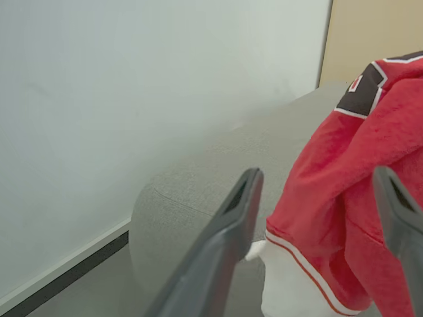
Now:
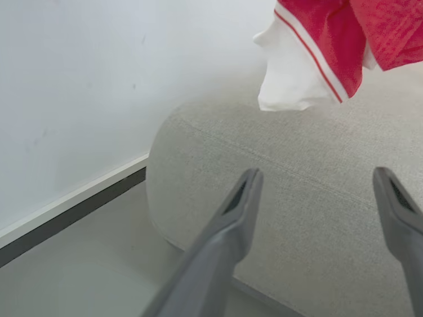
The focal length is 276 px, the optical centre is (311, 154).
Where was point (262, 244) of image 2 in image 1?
[229, 302]
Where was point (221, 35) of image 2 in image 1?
[203, 96]
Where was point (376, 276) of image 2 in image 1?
out of view
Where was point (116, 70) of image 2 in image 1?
[103, 143]
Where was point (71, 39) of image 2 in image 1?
[59, 123]
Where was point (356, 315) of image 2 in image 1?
out of view
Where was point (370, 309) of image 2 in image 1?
out of view
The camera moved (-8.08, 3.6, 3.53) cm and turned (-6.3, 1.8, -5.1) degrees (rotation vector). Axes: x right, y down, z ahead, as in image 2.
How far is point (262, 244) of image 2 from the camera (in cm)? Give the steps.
Match in image 1: (229, 302)
Lens distortion: small
Corrected for the turn = (229, 302) rotated by (6.3, -1.8, 5.1) degrees = (213, 259)
Parallax in x = 213 - 262 = -49 px
Pixels from centre = 213 - 311 = -98 px
Depth = (focal length * move right - pixels from centre * move ahead) / parallax = (276 * (-8.08) - (-98) * 3.53) / (-49) = (-2230.08 - (-345.94)) / (-49) = -1884.14 / (-49) = 38.5 cm
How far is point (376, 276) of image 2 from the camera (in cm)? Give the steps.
Match in image 1: out of view, so can't triangulate
Depth by eye ≈ 33.5 cm
